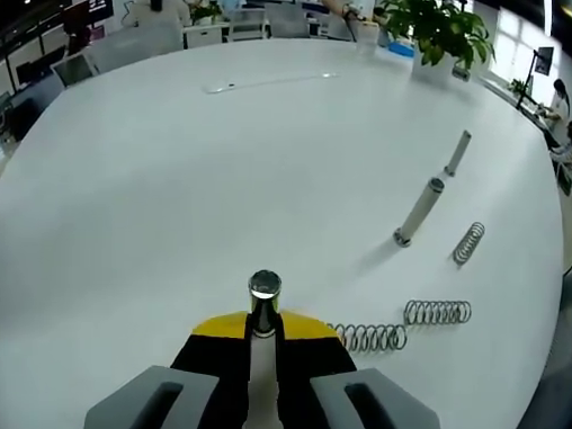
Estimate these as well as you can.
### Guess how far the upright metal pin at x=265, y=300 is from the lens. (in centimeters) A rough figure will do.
about 8 centimeters

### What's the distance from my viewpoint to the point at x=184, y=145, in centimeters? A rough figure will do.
about 23 centimeters

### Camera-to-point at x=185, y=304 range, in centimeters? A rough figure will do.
about 13 centimeters

